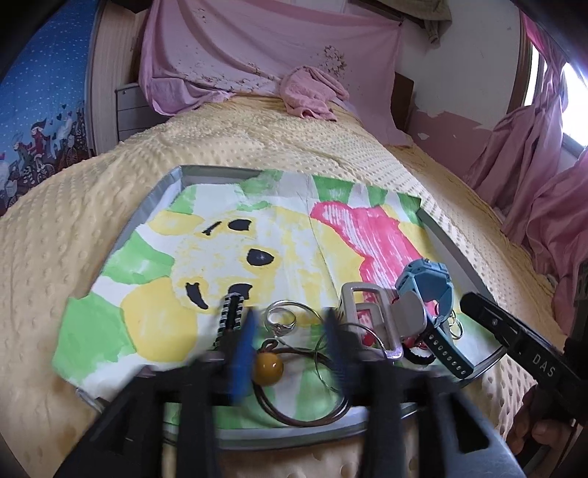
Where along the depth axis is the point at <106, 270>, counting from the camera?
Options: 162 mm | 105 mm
105 mm
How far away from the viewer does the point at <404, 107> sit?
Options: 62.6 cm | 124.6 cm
124.6 cm
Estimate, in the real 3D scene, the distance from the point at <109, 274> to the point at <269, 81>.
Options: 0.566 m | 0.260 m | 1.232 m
1.232 m
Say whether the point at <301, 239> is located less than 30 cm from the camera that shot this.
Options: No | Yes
Yes
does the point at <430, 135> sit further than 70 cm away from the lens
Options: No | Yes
Yes
